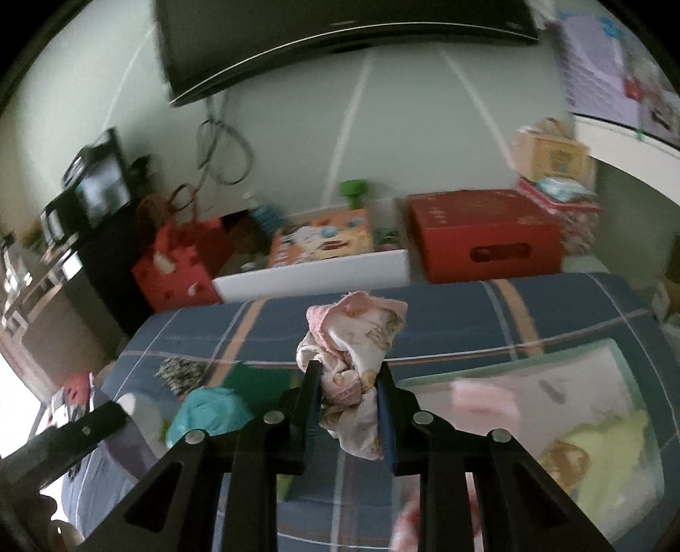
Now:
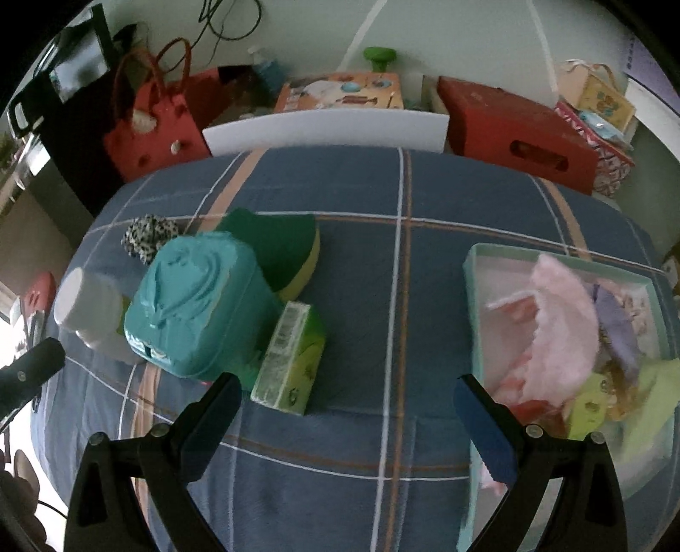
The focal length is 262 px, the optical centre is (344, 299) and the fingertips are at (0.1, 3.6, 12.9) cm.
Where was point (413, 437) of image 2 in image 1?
[357, 518]
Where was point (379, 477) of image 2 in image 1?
[333, 544]
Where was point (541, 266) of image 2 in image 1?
[456, 389]
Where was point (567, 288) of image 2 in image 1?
[487, 397]
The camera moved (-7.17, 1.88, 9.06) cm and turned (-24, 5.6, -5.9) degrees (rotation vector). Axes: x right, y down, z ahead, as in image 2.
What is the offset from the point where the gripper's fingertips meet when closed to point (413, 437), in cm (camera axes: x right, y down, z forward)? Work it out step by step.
Match in image 1: (357, 518)
Lens distortion: too large to triangulate
Depth ≈ 15.5 cm
Right of the camera ≈ 4.7 cm
Down from the camera ≈ 9.4 cm
Offset = (right, down, depth) - fingertips = (4.7, 9.4, 15.5) - (0.1, 3.6, 12.9) = (4.6, 5.8, 2.6) cm
Between the fingers? no
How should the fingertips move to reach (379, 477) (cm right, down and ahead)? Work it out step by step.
Match in image 1: (333, 544)
Lens distortion: too large to triangulate
Depth ≈ 14.4 cm
Right of the camera ≈ 2.4 cm
Down from the camera ≈ 11.8 cm
Offset = (right, down, depth) - fingertips = (2.4, 11.8, 14.4) - (0.1, 3.6, 12.9) = (2.3, 8.2, 1.5) cm
Between the fingers? no
